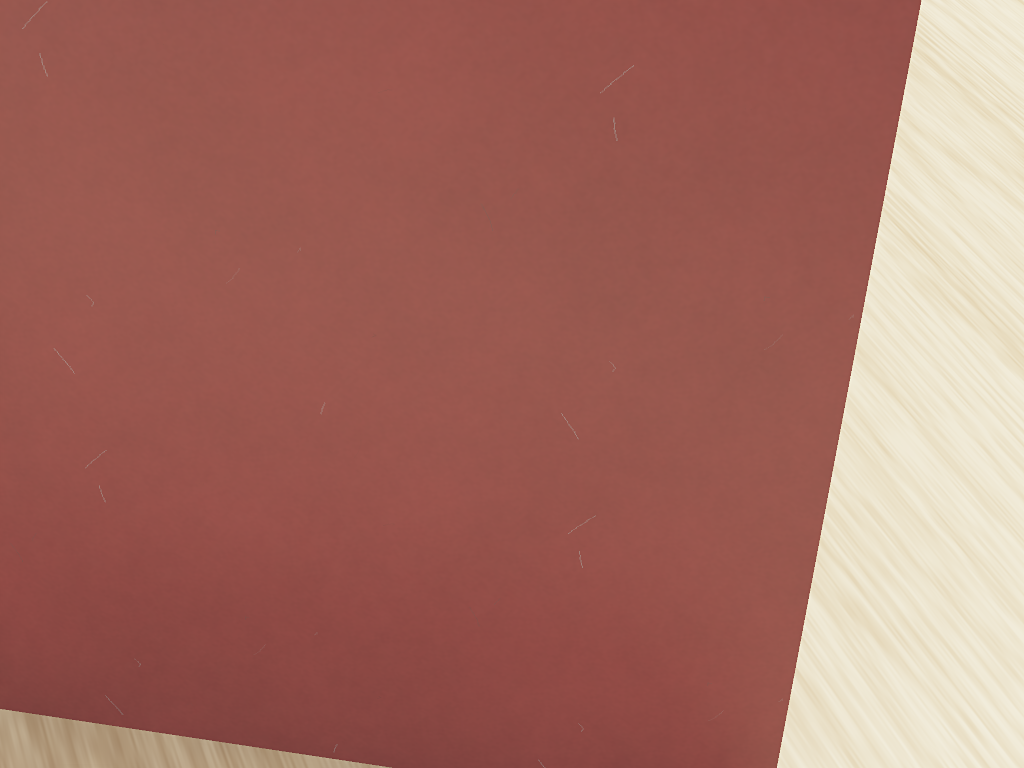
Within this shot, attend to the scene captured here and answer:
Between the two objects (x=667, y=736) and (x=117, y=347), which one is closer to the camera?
(x=117, y=347)

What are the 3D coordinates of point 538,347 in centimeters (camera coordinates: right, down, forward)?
(0.3, -0.5, 23.8)

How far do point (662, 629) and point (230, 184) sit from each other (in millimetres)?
89

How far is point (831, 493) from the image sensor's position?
34.8 cm

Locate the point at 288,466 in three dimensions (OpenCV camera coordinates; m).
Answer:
(-0.031, 0.011, 0.258)

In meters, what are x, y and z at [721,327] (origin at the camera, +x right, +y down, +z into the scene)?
(0.026, -0.007, 0.232)

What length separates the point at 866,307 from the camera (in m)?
0.40

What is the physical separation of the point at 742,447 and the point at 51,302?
9.3 centimetres

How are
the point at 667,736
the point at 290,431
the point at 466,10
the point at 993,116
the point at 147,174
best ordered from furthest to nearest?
1. the point at 993,116
2. the point at 667,736
3. the point at 290,431
4. the point at 147,174
5. the point at 466,10

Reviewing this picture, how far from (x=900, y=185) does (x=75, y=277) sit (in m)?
0.24

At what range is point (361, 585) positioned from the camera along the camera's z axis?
27.0 cm

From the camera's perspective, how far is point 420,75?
21.6 centimetres

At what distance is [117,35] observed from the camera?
22.0 centimetres

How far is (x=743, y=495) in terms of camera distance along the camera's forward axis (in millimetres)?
248

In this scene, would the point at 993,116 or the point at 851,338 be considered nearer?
the point at 851,338

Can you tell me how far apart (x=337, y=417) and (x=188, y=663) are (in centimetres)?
5.9

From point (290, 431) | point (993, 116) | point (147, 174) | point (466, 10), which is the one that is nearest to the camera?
point (466, 10)

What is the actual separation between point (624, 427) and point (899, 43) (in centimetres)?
6.5

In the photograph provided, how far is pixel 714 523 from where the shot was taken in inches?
9.91

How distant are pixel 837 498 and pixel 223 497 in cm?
13.2

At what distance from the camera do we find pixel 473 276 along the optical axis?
233 millimetres

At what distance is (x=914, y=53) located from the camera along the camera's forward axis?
484mm

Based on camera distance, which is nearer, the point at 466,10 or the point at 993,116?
the point at 466,10
